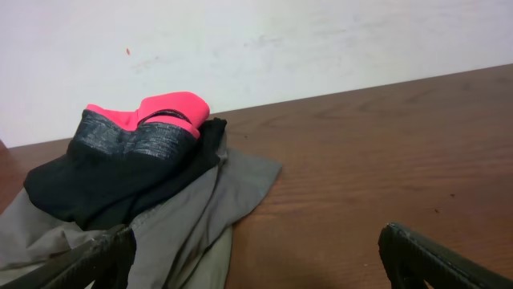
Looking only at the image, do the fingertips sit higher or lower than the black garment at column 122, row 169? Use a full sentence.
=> In the image, the fingertips appear lower than the black garment at column 122, row 169.
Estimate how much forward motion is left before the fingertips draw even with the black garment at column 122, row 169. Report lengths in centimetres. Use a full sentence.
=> The forward offset of the black garment at column 122, row 169 from the gripper's fingertips along the gripper's pointing direction is 12.5 centimetres.
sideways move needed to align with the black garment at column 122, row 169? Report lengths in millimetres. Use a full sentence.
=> The side-to-side move that centers the gripper on the black garment at column 122, row 169 is 120 millimetres to the left.
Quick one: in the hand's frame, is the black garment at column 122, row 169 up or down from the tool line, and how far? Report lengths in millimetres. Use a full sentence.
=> The up/down offset of the black garment at column 122, row 169 from the tool axis, in the end effector's frame, is 48 millimetres down.
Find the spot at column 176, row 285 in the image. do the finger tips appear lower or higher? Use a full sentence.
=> The finger tips are higher in the image.
